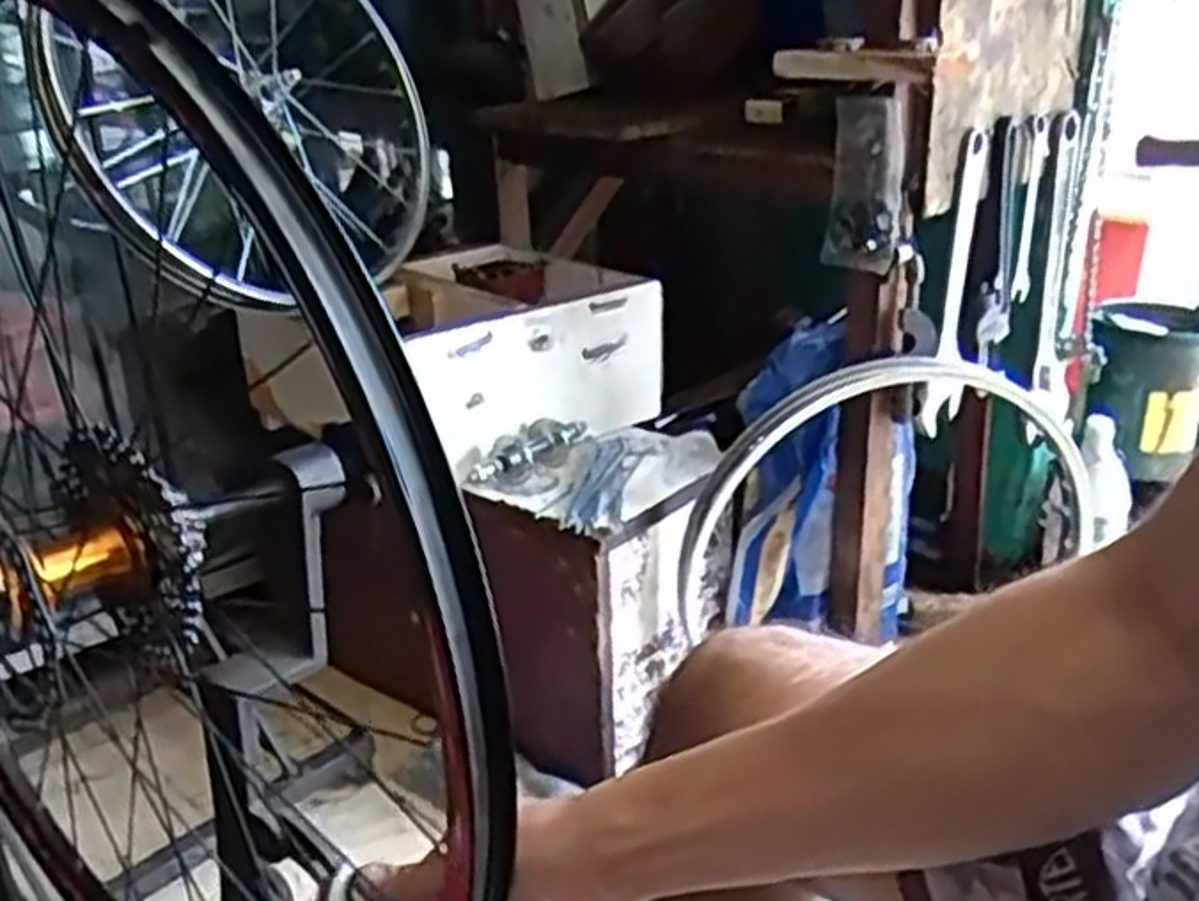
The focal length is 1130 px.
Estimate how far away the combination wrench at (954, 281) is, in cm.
108.7
